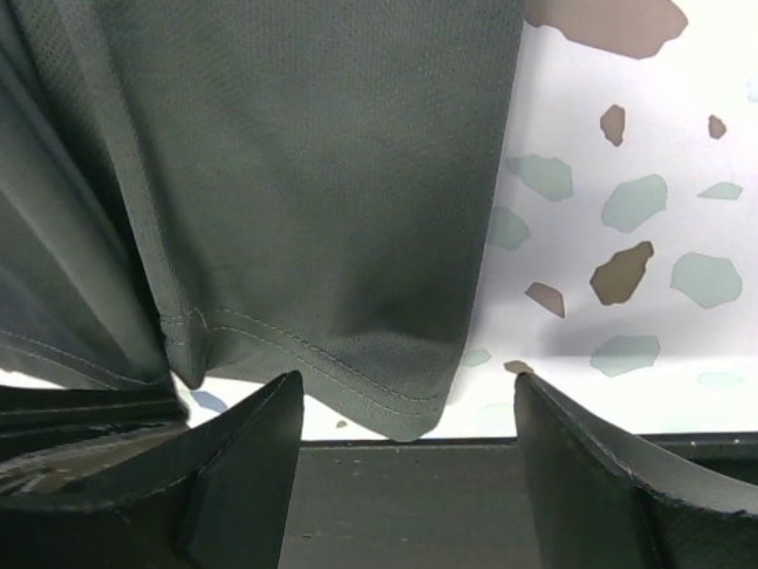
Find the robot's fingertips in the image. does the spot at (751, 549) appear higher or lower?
lower
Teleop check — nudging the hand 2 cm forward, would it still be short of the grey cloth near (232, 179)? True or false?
true
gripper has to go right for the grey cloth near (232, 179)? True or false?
false
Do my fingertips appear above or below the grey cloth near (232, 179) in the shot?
below
